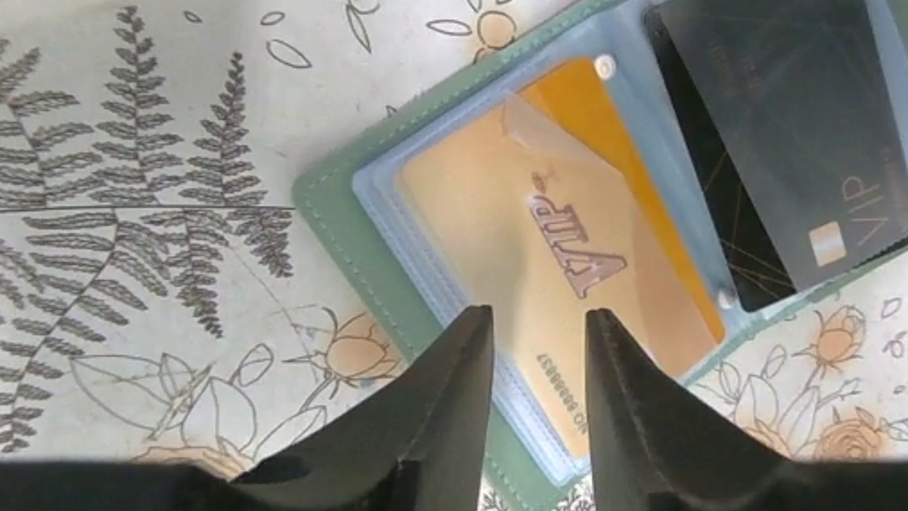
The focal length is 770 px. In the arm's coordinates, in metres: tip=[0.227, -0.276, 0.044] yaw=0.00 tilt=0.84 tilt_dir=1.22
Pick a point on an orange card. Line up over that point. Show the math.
Orange card: at (575, 266)
Where the gripper would land: (484, 291)
Error right in the image ≈ 0.023 m
Error up in the image ≈ 0.006 m
Image right, in the arm's axes = (cos(yaw), sin(yaw)) = (cos(0.00), sin(0.00)) = (1.000, 0.000)
Image up, in the arm's axes = (-sin(yaw), cos(yaw)) = (0.000, 1.000)
Move = error right * image right + error up * image up = 0.023 * (1.000, 0.000) + 0.006 * (0.000, 1.000) = (0.023, 0.006) m
Target = tip + move = (0.227, -0.276) + (0.023, 0.006) = (0.250, -0.270) m
Length of the move = sqrt(0.023^2 + 0.006^2) = 0.024 m
Lined up already (within 0.02 m)? 0.024 >= 0.02, so no
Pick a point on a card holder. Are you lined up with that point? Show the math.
Card holder: at (627, 122)
Where the gripper would land: (484, 291)
Error right in the image ≈ 0.035 m
Error up in the image ≈ 0.041 m
Image right, in the arm's axes = (cos(yaw), sin(yaw)) = (cos(0.00), sin(0.00)) = (1.000, 0.000)
Image up, in the arm's axes = (-sin(yaw), cos(yaw)) = (0.000, 1.000)
Move = error right * image right + error up * image up = 0.035 * (1.000, 0.000) + 0.041 * (0.000, 1.000) = (0.035, 0.041) m
Target = tip + move = (0.227, -0.276) + (0.035, 0.041) = (0.262, -0.235) m
Length of the move = sqrt(0.035^2 + 0.041^2) = 0.054 m
Lined up (within 0.02 m)? 0.054 >= 0.02, so no
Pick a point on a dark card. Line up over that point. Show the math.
Dark card: at (790, 131)
Where the gripper would land: (484, 291)
Error right in the image ≈ 0.075 m
Error up in the image ≈ 0.039 m
Image right, in the arm's axes = (cos(yaw), sin(yaw)) = (cos(0.00), sin(0.00)) = (1.000, 0.000)
Image up, in the arm's axes = (-sin(yaw), cos(yaw)) = (0.000, 1.000)
Move = error right * image right + error up * image up = 0.075 * (1.000, 0.000) + 0.039 * (0.000, 1.000) = (0.075, 0.039) m
Target = tip + move = (0.227, -0.276) + (0.075, 0.039) = (0.302, -0.237) m
Length of the move = sqrt(0.075^2 + 0.039^2) = 0.085 m
Lined up already (within 0.02 m)? 0.085 >= 0.02, so no
